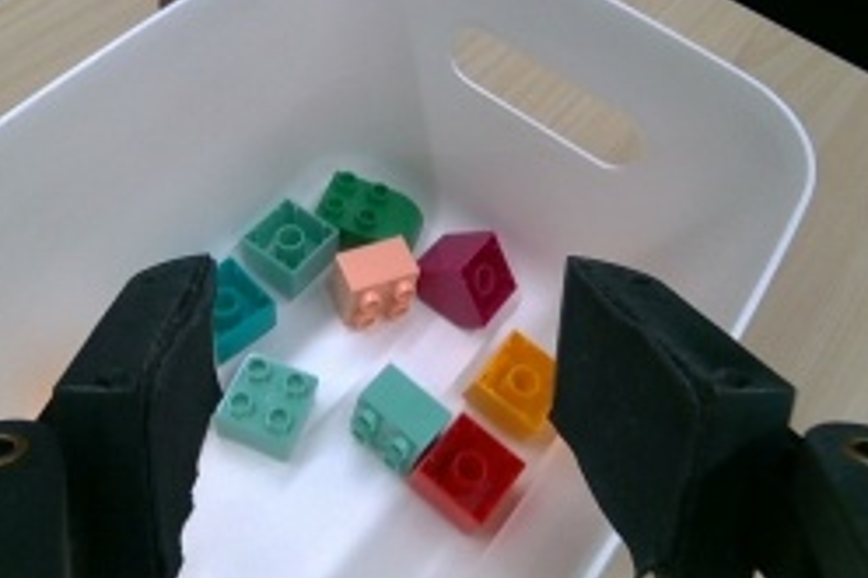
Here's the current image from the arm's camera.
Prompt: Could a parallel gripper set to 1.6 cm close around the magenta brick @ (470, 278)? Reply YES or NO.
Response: NO

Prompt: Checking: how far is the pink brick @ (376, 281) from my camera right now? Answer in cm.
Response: Roughly 31.5 cm from the viewpoint.

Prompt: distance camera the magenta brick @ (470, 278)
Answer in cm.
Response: Somewhere near 32.6 cm.

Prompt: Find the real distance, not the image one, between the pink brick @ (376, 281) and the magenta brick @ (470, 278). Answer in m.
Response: About 0.043 m, straight-line.

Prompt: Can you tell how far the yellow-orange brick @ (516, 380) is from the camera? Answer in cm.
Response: About 31.0 cm from the camera.

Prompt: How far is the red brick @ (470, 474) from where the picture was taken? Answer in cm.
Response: Somewhere near 29.3 cm.

